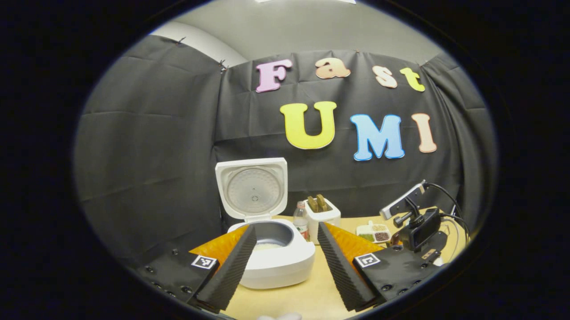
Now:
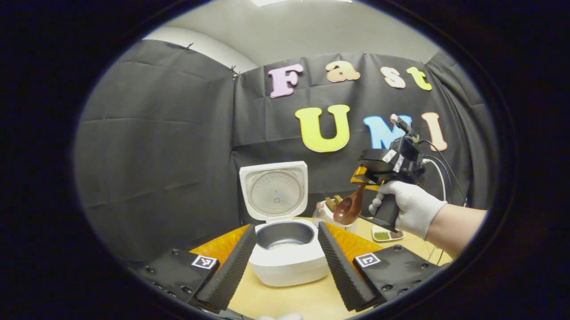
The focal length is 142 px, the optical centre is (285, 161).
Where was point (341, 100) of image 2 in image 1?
[329, 97]
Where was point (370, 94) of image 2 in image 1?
[359, 92]
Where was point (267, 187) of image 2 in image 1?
[244, 184]
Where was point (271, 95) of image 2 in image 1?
[257, 89]
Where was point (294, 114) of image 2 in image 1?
[279, 109]
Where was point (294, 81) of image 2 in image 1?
[281, 76]
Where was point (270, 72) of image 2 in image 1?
[258, 66]
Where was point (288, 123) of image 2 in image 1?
[272, 119]
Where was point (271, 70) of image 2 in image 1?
[260, 65]
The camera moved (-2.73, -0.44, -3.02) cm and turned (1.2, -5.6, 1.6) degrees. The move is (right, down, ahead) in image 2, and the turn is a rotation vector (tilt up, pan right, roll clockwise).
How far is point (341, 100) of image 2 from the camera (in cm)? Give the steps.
Match in image 1: (329, 97)
Lens distortion: too large to triangulate
Depth ≈ 83.2 cm
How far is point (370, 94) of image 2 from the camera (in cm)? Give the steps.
Match in image 1: (359, 92)
Lens distortion: too large to triangulate
Depth ≈ 74.8 cm
